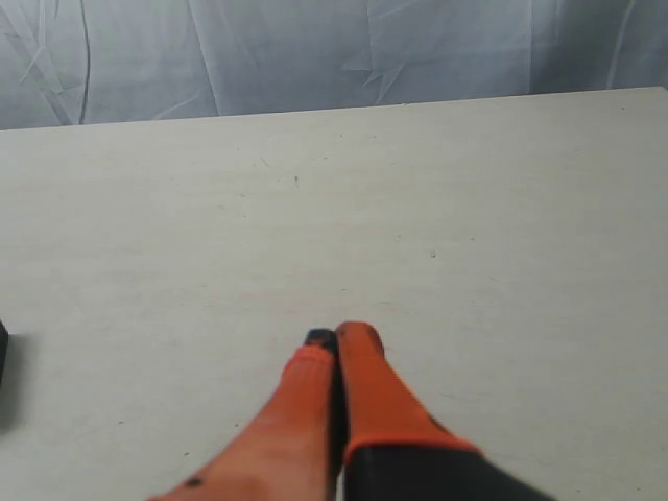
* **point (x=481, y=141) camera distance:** 59 centimeters
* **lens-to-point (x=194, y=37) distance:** 75 centimeters
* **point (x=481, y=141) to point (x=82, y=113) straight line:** 64 centimeters
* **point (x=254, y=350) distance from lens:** 36 centimeters
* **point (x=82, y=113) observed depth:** 85 centimeters
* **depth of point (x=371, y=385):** 9 centimeters
